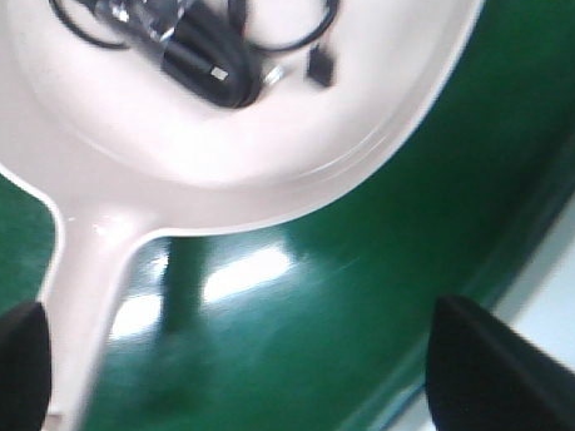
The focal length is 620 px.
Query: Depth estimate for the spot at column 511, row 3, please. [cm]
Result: 25.8 cm.
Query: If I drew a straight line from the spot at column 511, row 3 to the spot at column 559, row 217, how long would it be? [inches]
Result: 3.5 in.
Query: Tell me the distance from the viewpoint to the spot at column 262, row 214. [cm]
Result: 23.2 cm.
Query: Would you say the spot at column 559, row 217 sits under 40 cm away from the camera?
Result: Yep.
